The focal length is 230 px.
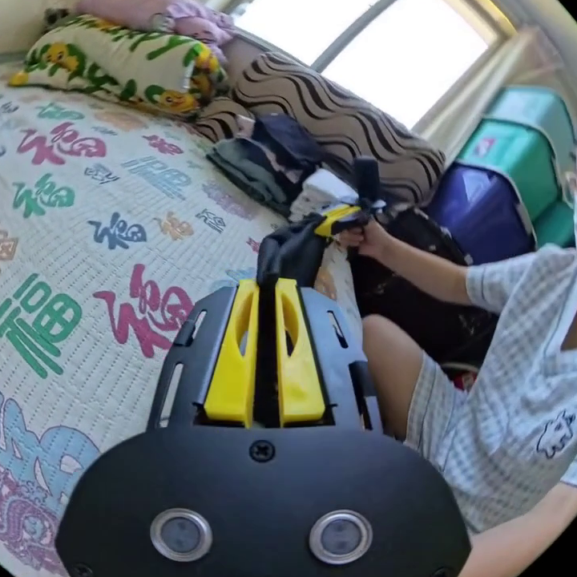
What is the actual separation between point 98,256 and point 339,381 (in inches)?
11.35

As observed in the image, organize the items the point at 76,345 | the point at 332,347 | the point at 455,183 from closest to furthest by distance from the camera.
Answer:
the point at 332,347 < the point at 76,345 < the point at 455,183

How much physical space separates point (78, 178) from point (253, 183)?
0.451 meters

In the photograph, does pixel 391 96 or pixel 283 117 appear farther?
pixel 391 96

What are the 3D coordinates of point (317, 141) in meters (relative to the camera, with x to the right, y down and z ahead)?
(0.126, -0.572, 0.769)

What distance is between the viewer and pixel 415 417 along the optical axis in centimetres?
40.4

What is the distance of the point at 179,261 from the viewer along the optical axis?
296mm

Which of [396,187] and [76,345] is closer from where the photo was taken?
[76,345]

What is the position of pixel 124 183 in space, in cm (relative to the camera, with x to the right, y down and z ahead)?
(-28.4, -18.1, 30.0)

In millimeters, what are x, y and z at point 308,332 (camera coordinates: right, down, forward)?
(8, 18, 91)

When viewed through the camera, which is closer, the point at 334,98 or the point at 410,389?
the point at 410,389

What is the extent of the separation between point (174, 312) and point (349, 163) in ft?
2.808

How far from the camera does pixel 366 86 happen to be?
92.8 cm

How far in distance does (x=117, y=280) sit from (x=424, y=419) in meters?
0.594

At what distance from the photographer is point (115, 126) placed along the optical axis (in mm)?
379

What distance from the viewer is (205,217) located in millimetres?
400

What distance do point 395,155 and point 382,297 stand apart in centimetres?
56.6

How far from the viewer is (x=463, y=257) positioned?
65.2cm

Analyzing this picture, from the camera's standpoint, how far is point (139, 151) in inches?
15.13

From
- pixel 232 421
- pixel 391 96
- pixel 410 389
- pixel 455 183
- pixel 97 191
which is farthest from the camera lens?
pixel 391 96

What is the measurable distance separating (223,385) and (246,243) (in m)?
0.396

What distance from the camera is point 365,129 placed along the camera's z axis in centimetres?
72.4

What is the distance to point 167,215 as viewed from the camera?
0.332 m
